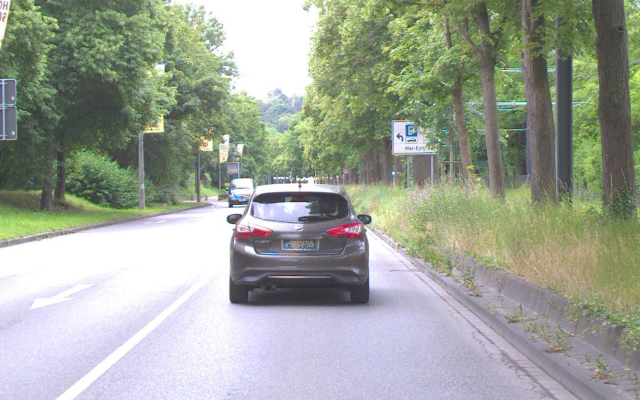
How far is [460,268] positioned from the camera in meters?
26.5

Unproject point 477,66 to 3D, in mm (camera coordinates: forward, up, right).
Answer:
(49019, 3829, 4540)

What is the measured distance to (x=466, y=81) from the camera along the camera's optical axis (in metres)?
50.2

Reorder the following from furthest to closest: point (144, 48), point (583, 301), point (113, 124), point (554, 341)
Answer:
1. point (113, 124)
2. point (144, 48)
3. point (583, 301)
4. point (554, 341)

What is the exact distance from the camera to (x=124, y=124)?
245ft

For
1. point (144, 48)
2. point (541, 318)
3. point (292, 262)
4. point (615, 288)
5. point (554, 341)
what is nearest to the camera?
point (615, 288)

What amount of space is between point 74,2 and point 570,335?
2213 inches

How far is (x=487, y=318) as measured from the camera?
65.0ft

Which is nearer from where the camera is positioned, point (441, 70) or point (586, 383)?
point (586, 383)

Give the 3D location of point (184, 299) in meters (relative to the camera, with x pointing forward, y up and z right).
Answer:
(22.64, -1.31, -1.79)

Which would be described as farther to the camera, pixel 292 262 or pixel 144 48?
pixel 144 48

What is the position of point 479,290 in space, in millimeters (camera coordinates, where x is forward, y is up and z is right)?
(22788, -1204, 2130)

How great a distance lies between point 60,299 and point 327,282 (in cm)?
431

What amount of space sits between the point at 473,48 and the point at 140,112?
26.2m

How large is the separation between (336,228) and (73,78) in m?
49.0

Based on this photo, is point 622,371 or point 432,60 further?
point 432,60

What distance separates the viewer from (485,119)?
50.3 meters

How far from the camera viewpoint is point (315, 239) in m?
20.4

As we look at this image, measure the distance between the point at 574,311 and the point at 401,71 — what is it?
4587 cm

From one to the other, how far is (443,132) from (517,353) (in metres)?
47.0

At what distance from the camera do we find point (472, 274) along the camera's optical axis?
26.2m

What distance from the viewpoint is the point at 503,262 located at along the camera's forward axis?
24.0 meters

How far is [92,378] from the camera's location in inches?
530
